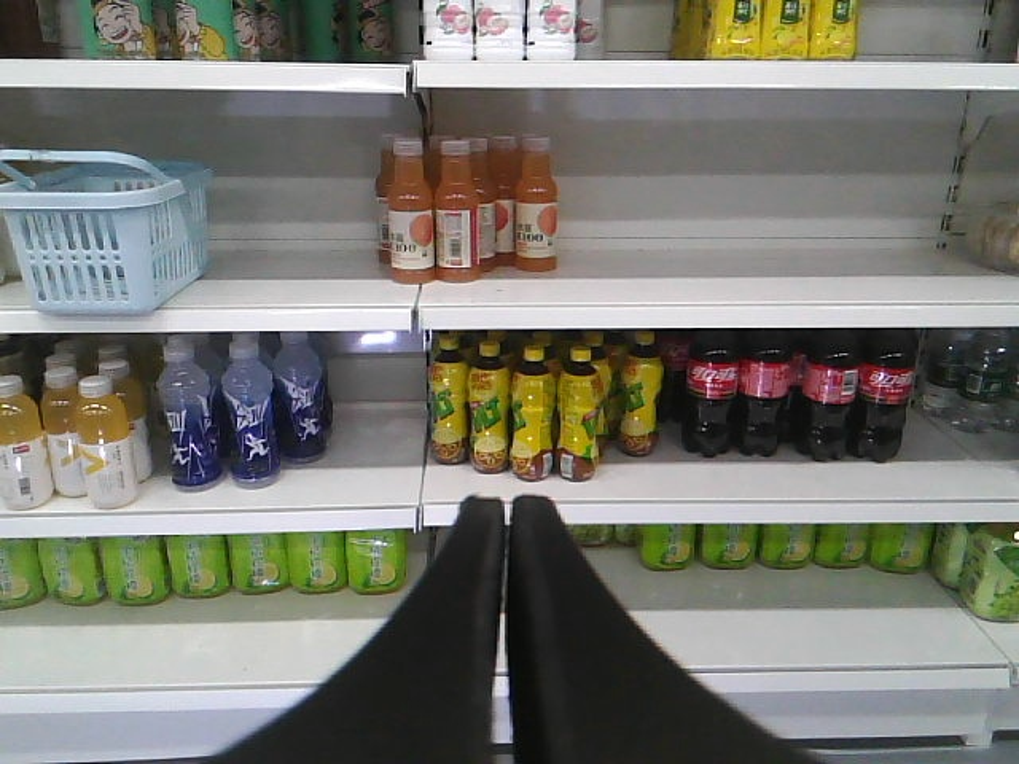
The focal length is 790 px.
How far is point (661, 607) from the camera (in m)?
1.306
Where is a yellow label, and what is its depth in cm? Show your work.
Position in the image: (790, 31)
Edge pixels: (763, 29), (808, 29)
Size in pixels = 808 - 763 = 45 px
Physical size ≈ 5.7 cm
Depth = focal length * physical size / size in pixels = 790 * 5.7 / 45 = 100.1 cm
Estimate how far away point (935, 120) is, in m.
1.300
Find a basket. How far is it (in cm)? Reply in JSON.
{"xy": [107, 229], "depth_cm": 92.5}
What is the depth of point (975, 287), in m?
1.123
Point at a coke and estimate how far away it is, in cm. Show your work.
Position in the image: (712, 373)
Edge pixels: (689, 390), (735, 394)
Size in pixels = sqrt((735 - 689)^2 + (394 - 390)^2) = 46 px
Physical size ≈ 7.0 cm
Depth = focal length * physical size / size in pixels = 790 * 7.0 / 46 = 120.2 cm
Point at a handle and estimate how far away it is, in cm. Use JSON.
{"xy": [48, 158], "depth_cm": 89.6}
